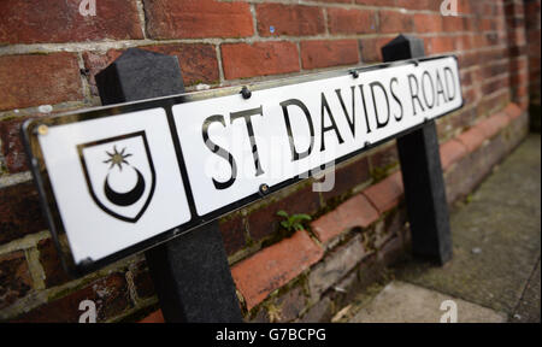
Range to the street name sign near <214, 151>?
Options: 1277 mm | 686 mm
686 mm
